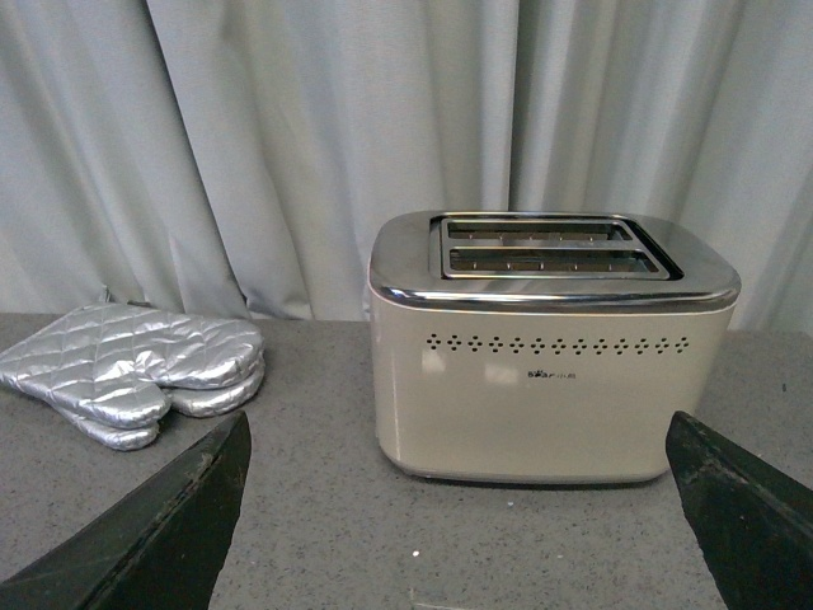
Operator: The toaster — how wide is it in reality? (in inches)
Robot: About 9.3 inches
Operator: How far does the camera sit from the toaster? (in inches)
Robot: About 12.9 inches
